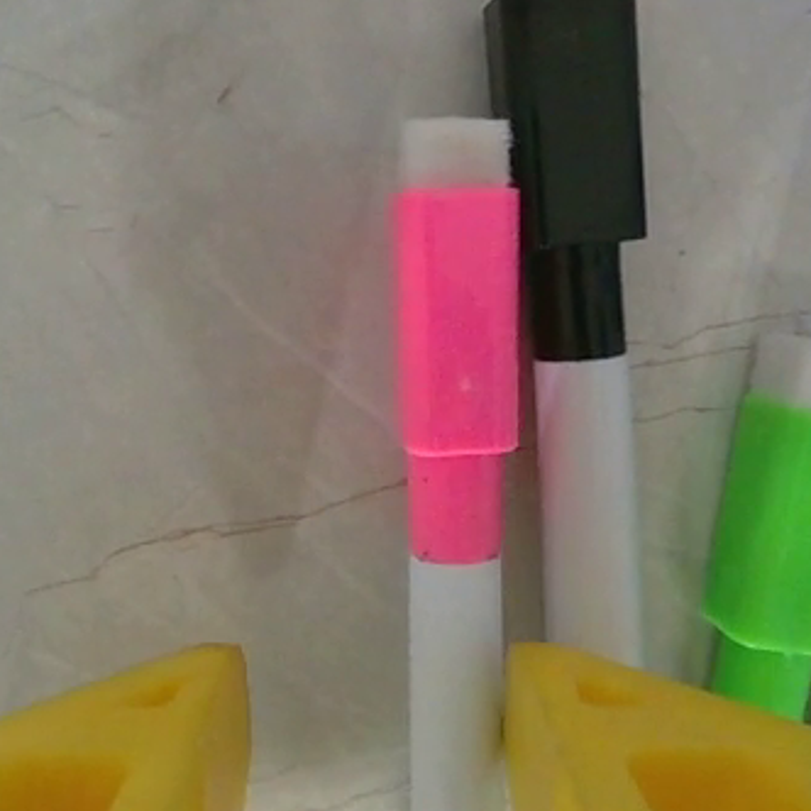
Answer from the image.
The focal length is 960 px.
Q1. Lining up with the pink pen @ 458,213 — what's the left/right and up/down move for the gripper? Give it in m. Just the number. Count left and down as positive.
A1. (-0.007, -0.044)

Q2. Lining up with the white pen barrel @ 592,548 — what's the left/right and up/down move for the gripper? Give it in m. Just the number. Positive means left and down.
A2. (-0.021, -0.013)

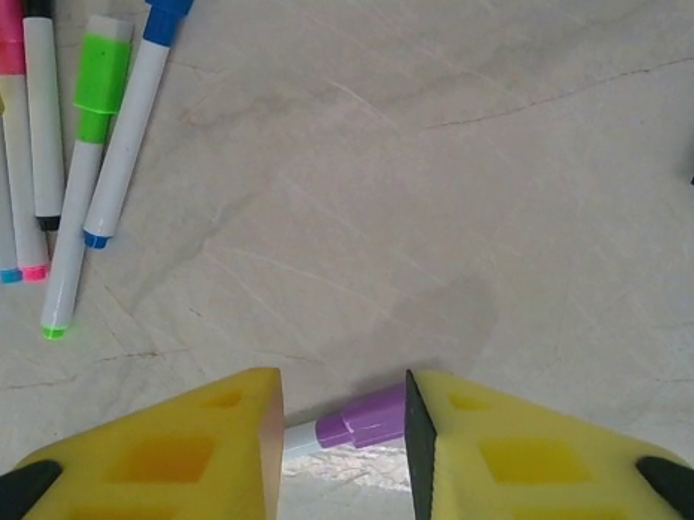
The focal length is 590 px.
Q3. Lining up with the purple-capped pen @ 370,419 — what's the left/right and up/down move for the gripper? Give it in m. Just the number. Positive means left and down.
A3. (-0.009, 0.073)

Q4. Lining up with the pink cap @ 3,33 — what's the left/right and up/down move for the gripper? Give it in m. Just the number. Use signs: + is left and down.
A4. (0.114, -0.030)

